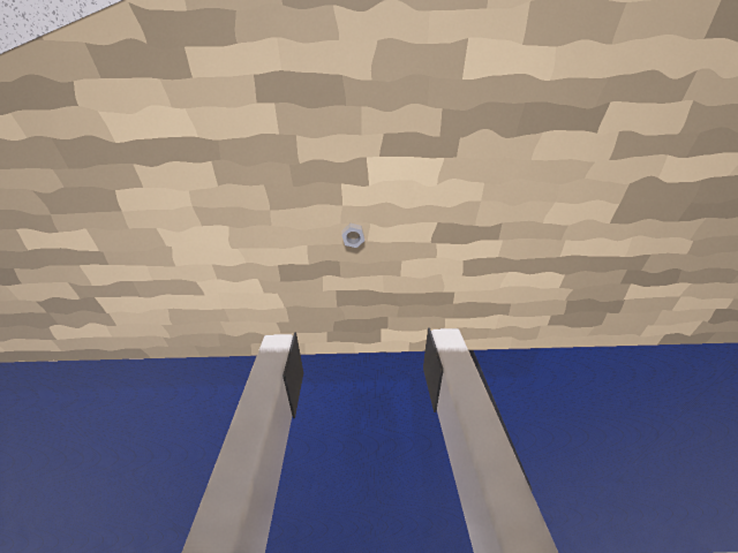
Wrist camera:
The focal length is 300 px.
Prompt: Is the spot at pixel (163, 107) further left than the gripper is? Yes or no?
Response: Yes.

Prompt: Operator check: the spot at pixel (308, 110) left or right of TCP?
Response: left

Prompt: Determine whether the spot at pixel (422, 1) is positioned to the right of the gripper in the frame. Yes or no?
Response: Yes.

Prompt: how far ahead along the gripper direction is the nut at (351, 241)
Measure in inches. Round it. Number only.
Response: 4

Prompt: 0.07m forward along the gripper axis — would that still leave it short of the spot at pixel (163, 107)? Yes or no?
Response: Yes.

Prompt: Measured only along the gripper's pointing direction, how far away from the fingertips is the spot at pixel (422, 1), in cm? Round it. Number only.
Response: 10

